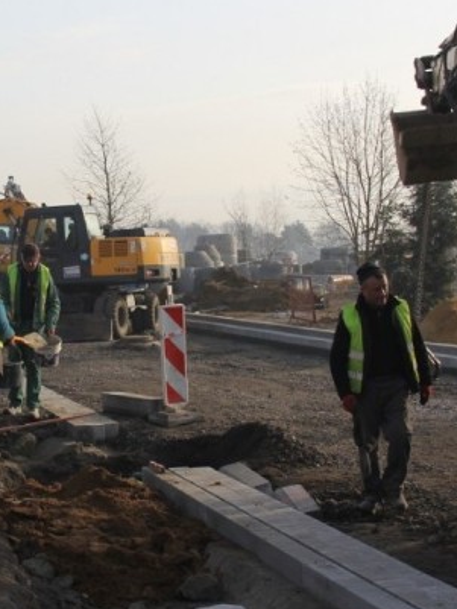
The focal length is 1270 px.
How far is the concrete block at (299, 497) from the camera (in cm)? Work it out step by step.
Opposite edges: (276, 488), (319, 510)
Actual size ≈ 34.1 cm
Size in pixels = √((319 - 276)² + (510 - 488)²) = 48 px
Distance = focal length · actual size / size in pixels = 1270 · 34.1 / 48 = 902.2 cm
